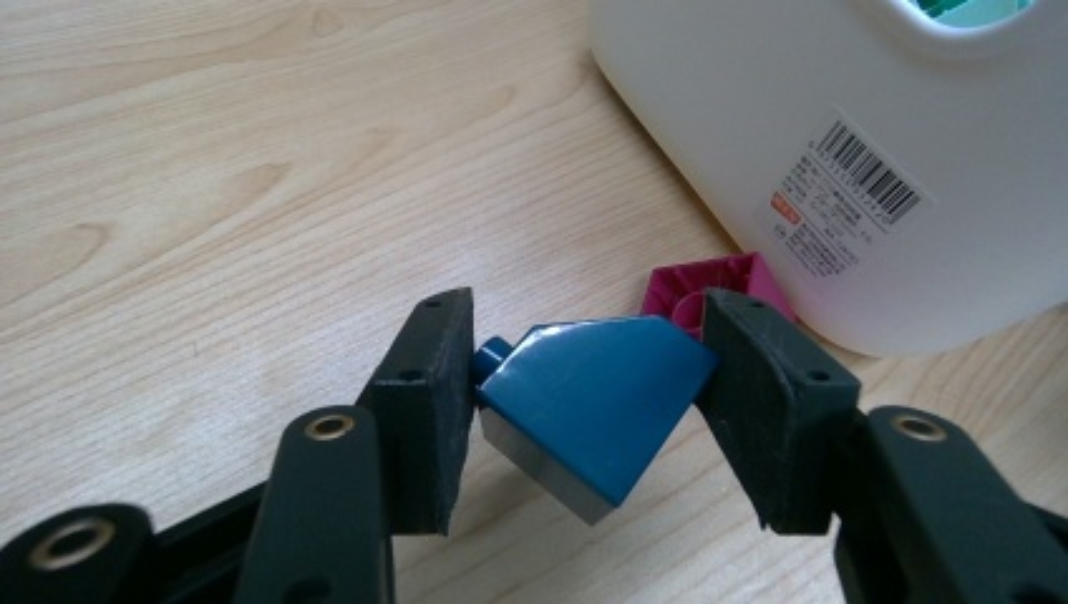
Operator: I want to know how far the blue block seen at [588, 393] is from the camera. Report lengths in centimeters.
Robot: 8.8 centimeters.
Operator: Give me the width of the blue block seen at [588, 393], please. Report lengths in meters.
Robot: 0.028 meters.
